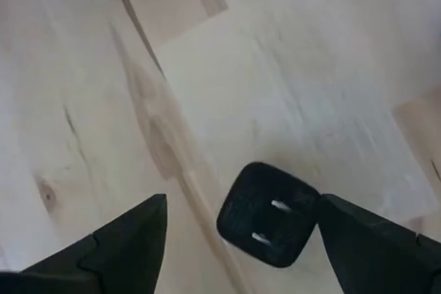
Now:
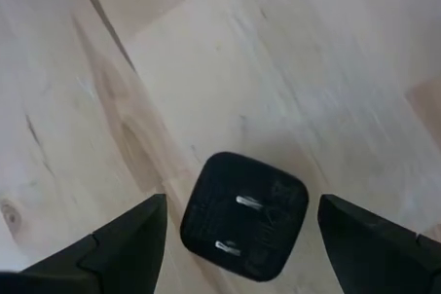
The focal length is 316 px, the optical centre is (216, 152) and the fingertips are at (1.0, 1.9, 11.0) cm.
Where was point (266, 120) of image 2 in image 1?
[273, 124]
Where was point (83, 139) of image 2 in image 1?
[114, 132]
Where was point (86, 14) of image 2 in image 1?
[120, 22]
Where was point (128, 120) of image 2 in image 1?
[156, 117]
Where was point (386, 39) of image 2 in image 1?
[378, 64]
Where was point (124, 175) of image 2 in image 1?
[149, 165]
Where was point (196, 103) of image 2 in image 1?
[215, 107]
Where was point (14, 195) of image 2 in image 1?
[50, 176]
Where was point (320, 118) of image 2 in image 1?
[320, 125]
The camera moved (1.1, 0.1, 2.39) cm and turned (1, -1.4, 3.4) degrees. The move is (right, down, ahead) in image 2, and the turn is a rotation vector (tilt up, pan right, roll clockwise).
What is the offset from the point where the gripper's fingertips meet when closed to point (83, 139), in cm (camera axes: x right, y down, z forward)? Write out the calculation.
Same point in image 1: (114, 132)
Lens distortion: small
Without the rotation = (114, 132) rotated by (-1, 1.4, -3.4) degrees = (122, 143)
Parallax in x = 122 - 83 = 39 px
Pixels from centre = 122 - 216 = -94 px
Depth = (focal length * move right - pixels from centre * move ahead) / parallax = (316 * 1.1 - (-94) * 2.39) / 39 = (347.6 - (-224.66)) / 39 = 572.26 / 39 = 14.7 cm
Right of the camera = (x - centre x) * depth / focal length = (83 - 216) * 14.7 / 316 = -6.2 cm
Down from the camera = (y - centre y) * depth / focal length = (139 - 152) * 14.7 / 316 = -0.6 cm
Offset = (right, down, depth) - fingertips = (-6.2, -0.6, 14.7) - (1.0, 1.9, 11.0) = (-7.2, -2.5, 3.7) cm
If I closed now, would that point be between the fingertips? no
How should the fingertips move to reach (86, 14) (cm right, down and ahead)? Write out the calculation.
Same point in image 1: (120, 22)
Lens distortion: small
Without the rotation = (120, 22) rotated by (-1, 1.4, -3.4) degrees = (122, 35)
Parallax in x = 122 - 86 = 36 px
Pixels from centre = 122 - 216 = -94 px
Depth = (focal length * move right - pixels from centre * move ahead) / parallax = (316 * 1.1 - (-94) * 2.39) / 36 = (347.6 - (-224.66)) / 36 = 572.26 / 36 = 15.9 cm
Right of the camera = (x - centre x) * depth / focal length = (86 - 216) * 15.9 / 316 = -6.5 cm
Down from the camera = (y - centre y) * depth / focal length = (14 - 152) * 15.9 / 316 = -6.9 cm
Offset = (right, down, depth) - fingertips = (-6.5, -6.9, 15.9) - (1.0, 1.9, 11.0) = (-7.5, -8.8, 4.9) cm
If I closed now, would that point be between the fingertips? no
